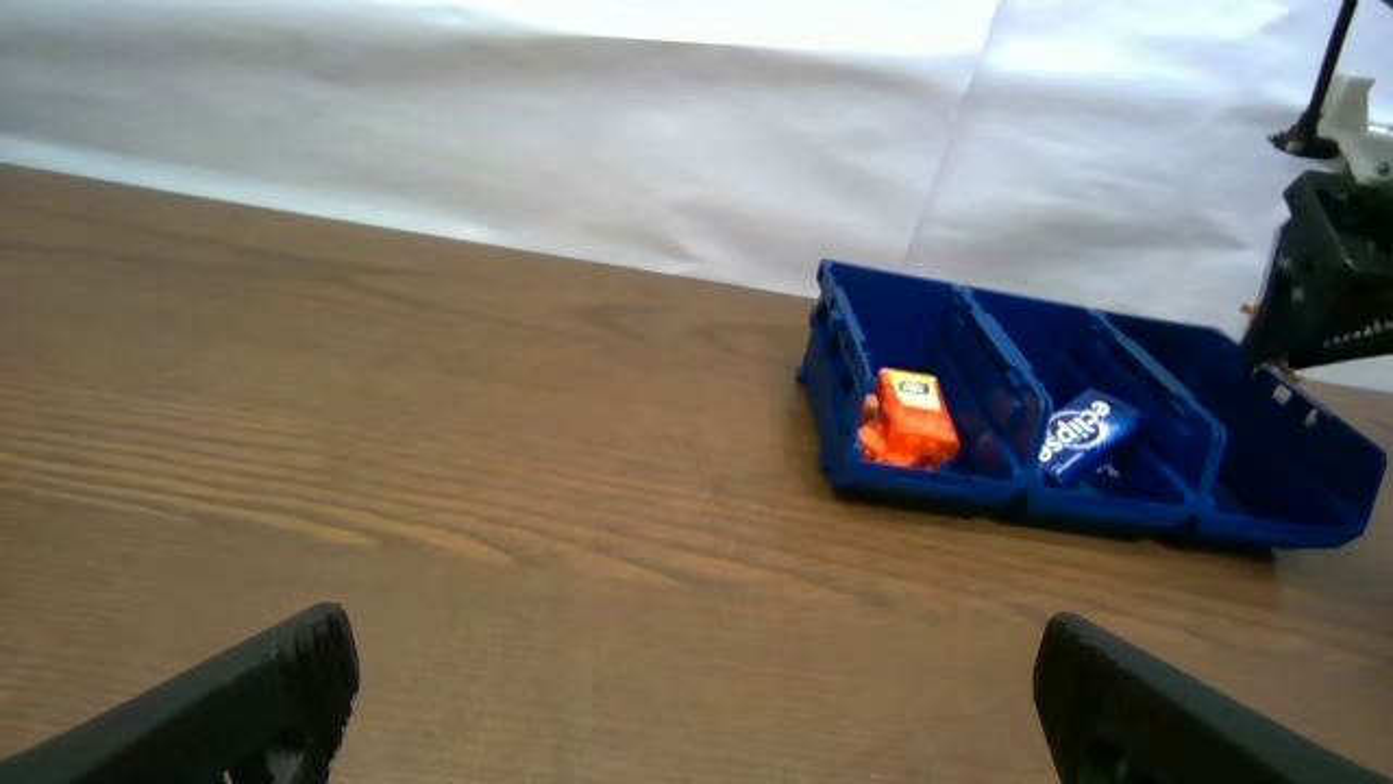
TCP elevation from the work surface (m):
0.164
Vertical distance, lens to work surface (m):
0.245
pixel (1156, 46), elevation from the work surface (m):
0.244
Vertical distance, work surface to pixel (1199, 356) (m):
0.064
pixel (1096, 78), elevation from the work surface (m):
0.215
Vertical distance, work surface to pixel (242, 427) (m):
0.000
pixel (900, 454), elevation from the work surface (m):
0.030
